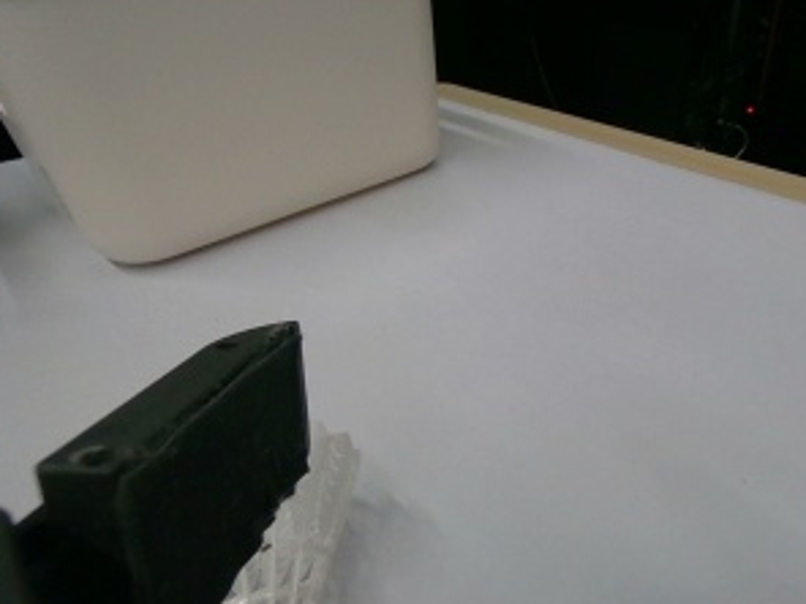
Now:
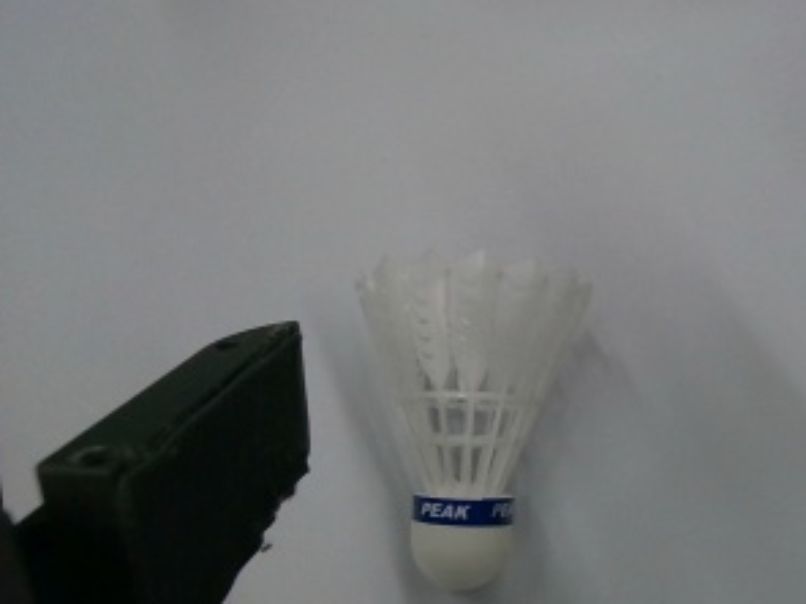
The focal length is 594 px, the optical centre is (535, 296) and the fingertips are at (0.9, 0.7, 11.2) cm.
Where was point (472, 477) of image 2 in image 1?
out of view
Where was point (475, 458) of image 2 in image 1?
out of view
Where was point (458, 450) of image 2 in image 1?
out of view
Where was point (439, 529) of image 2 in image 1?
out of view
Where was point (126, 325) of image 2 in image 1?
out of view
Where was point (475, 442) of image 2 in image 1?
[277, 594]
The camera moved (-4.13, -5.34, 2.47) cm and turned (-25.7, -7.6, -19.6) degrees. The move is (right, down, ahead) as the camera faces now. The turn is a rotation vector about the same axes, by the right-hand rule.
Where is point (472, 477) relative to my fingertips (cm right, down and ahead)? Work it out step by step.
Same point in image 1: out of view, so can't triangulate
Depth by eye: about 14.8 cm
Right of the camera = (x - centre x) * depth / focal length = (472 - 535) * 14.8 / 594 = -1.6 cm
Down from the camera = (y - centre y) * depth / focal length = (477 - 296) * 14.8 / 594 = 4.5 cm
From the fingertips = (right, down, depth) - fingertips = (-1.6, 4.5, 14.8) - (0.9, 0.7, 11.2) = (-2.5, 3.8, 3.6) cm
Is that point where the fingertips would close? no
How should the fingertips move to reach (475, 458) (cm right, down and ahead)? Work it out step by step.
Same point in image 1: out of view, so can't triangulate
Depth by eye: about 15.1 cm
Right of the camera = (x - centre x) * depth / focal length = (475 - 535) * 15.1 / 594 = -1.5 cm
Down from the camera = (y - centre y) * depth / focal length = (458 - 296) * 15.1 / 594 = 4.1 cm
From the fingertips = (right, down, depth) - fingertips = (-1.5, 4.1, 15.1) - (0.9, 0.7, 11.2) = (-2.4, 3.4, 3.9) cm
Is that point where the fingertips would close? no
